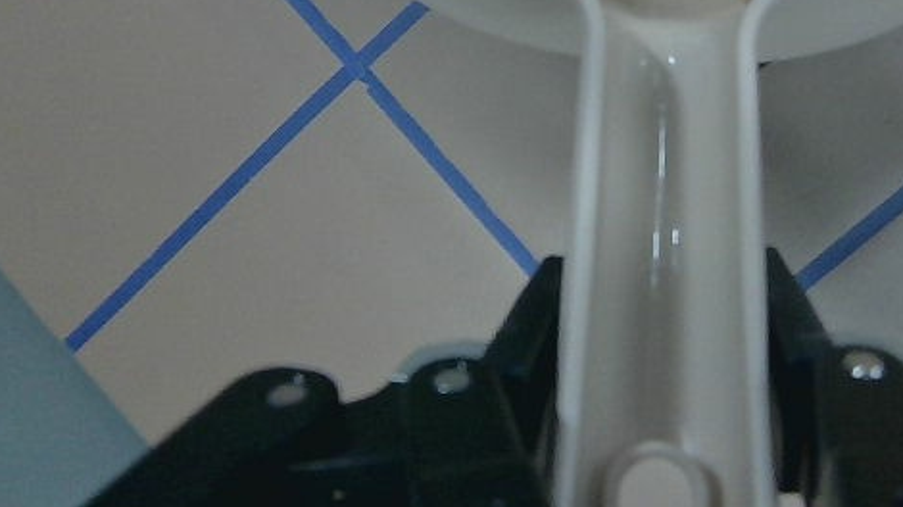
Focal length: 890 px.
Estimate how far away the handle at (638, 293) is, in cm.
13.3
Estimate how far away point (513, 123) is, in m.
0.46
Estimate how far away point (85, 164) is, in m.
0.50
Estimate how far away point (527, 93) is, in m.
0.46
